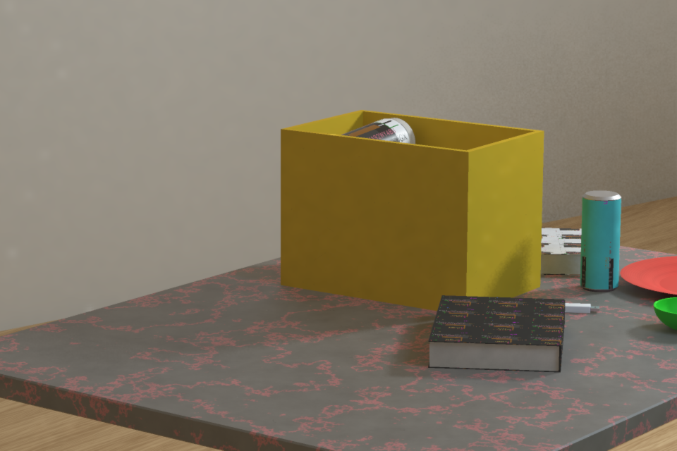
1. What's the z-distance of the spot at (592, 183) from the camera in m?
6.84 metres
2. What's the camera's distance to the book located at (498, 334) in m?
2.97 metres
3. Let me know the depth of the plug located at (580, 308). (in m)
3.21 metres
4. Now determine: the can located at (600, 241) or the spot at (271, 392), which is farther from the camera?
the can located at (600, 241)
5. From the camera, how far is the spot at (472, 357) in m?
2.94 metres
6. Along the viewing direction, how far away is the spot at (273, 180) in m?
6.02 metres
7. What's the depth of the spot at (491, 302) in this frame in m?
3.13 metres
